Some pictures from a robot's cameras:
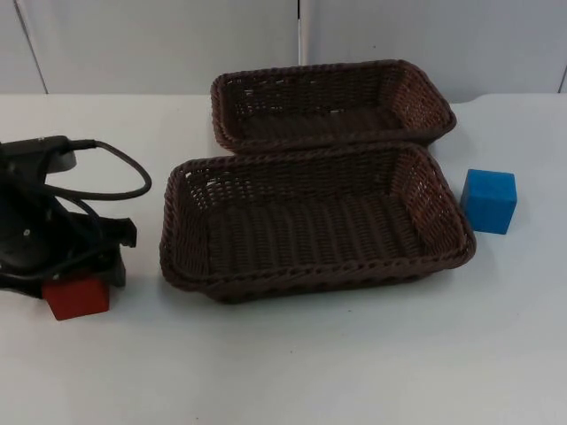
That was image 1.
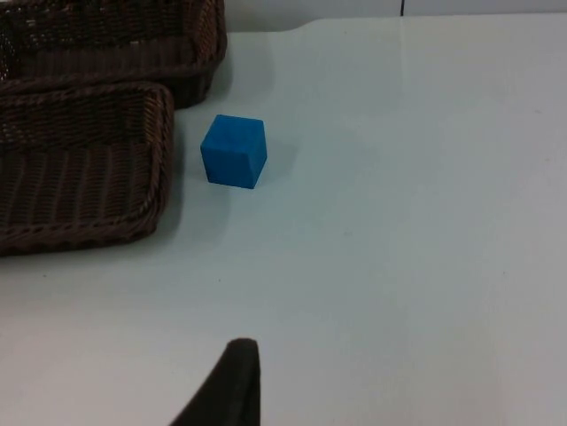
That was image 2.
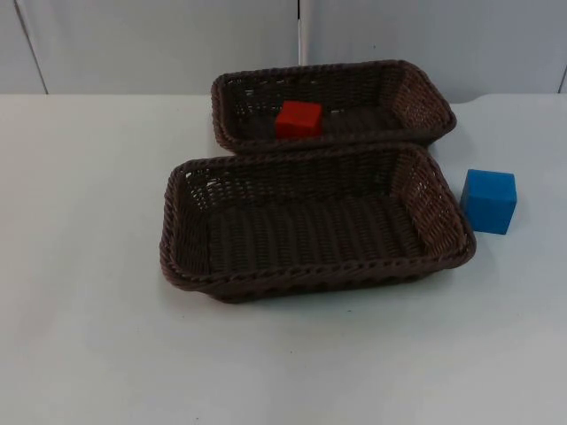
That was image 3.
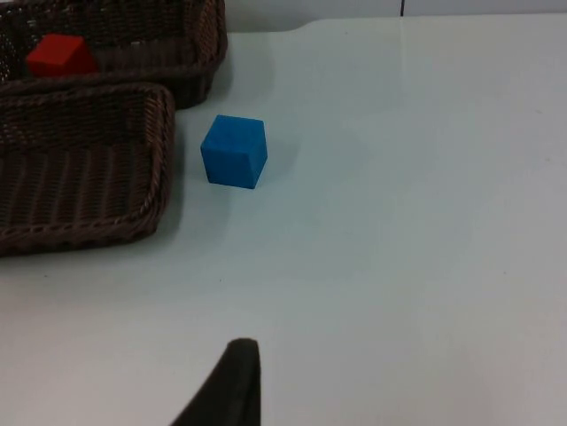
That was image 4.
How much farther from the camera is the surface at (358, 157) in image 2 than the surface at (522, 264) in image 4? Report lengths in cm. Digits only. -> 9.7
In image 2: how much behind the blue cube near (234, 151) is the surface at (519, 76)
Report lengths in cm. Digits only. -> 11.8
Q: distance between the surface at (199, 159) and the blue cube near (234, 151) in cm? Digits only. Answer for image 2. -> 8.1
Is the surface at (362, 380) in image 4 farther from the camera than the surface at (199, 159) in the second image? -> no
